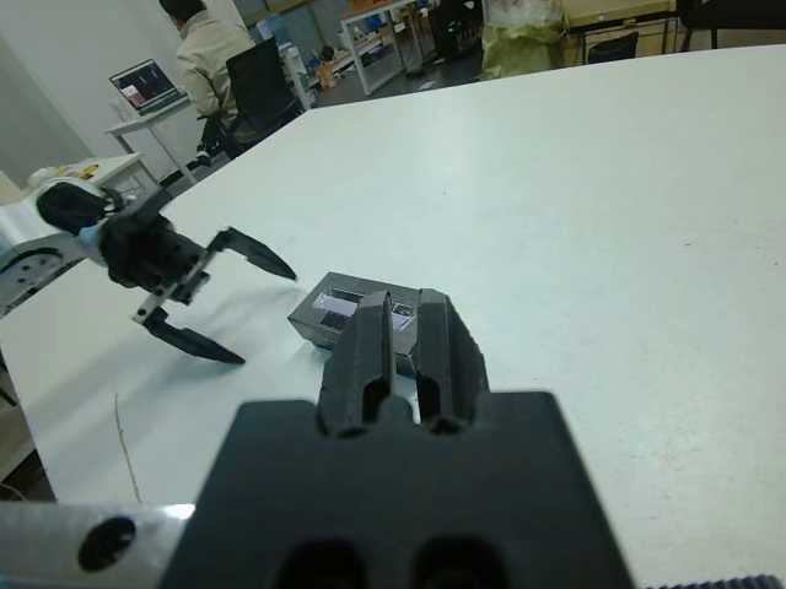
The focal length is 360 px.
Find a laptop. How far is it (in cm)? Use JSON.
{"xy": [143, 85], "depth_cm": 236.4}
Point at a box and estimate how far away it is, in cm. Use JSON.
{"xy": [321, 318], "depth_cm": 27.8}
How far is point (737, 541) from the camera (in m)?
0.139
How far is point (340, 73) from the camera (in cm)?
421.2
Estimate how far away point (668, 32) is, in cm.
193.9
